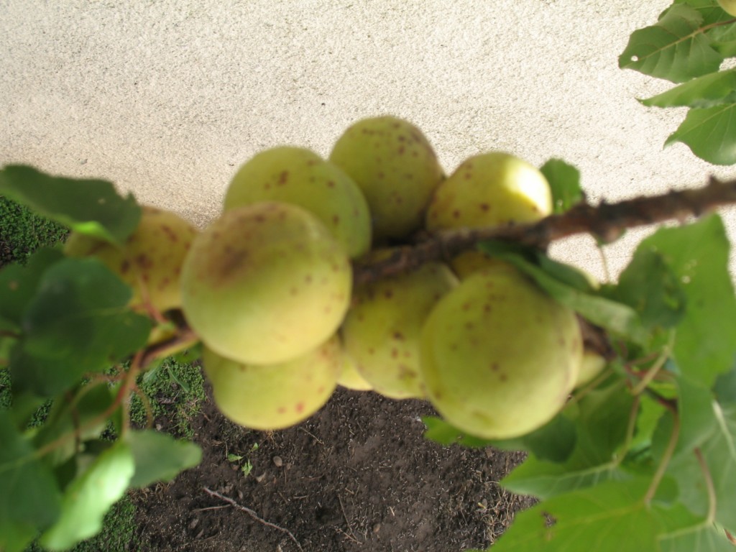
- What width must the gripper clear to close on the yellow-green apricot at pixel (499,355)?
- 0.044 metres
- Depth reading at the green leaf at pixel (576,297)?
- 0.199 metres
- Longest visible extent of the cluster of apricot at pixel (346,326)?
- 0.142 metres
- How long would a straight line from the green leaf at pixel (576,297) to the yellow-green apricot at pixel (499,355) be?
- 0.024 metres
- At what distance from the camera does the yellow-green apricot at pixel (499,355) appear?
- 0.202 metres
